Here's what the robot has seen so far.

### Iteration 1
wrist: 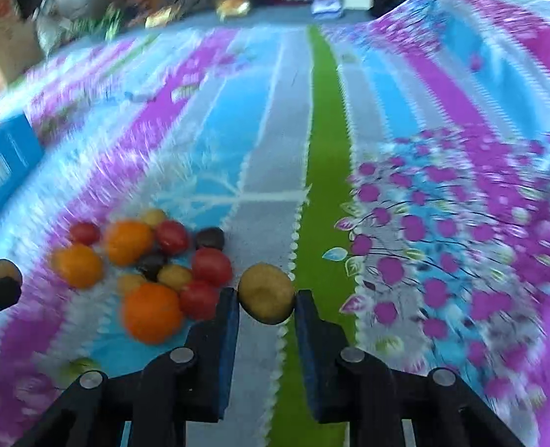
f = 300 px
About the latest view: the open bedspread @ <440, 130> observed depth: 32 centimetres

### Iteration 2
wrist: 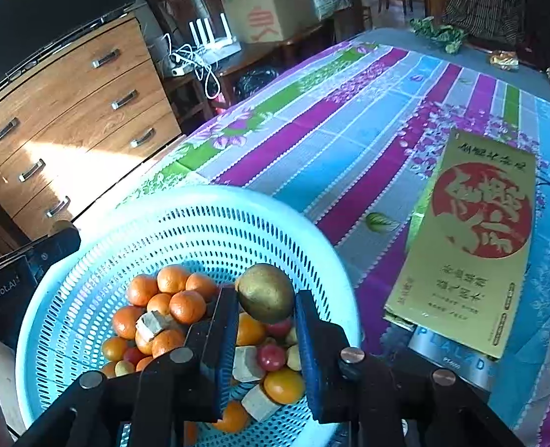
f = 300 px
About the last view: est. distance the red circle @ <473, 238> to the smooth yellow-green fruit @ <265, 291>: 23 centimetres
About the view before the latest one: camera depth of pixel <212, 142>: 33 centimetres
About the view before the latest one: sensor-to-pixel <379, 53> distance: 51 centimetres
